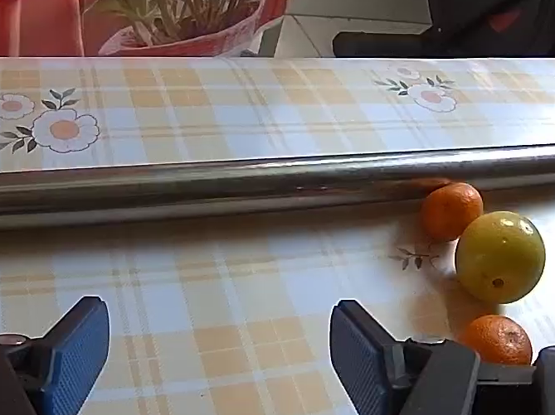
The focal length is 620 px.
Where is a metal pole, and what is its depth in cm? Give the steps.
Position in the image: (253, 185)
Endpoints: (172, 164), (175, 217)
Apparent span = sqrt((175 - 172)**2 + (217 - 164)**2) = 53 px
Real span ~ 2.5 cm
Depth = focal length * real span / apparent span = 620 * 2.5 / 53 = 29.2 cm
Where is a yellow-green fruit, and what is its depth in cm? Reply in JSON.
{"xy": [502, 253], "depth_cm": 27.7}
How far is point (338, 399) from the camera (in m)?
0.245
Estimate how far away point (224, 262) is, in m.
0.291
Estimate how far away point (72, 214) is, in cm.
27.7
